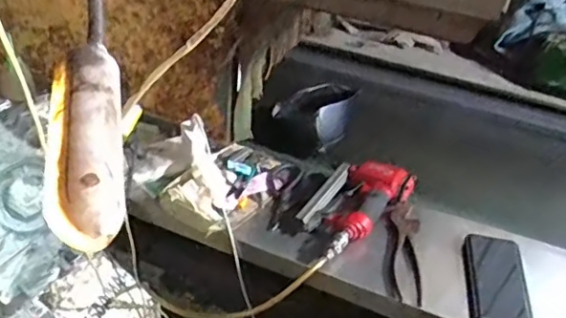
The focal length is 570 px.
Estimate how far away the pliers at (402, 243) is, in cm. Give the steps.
Edge pixels: (401, 203), (403, 302)
Physical span across the line of sight ≈ 15.3 cm
Span in the image = sqrt((403 - 401)^2 + (302 - 203)^2) = 99 px
Depth = focal length * physical span / span in the image = 570 * 15.3 / 99 = 88.1 cm
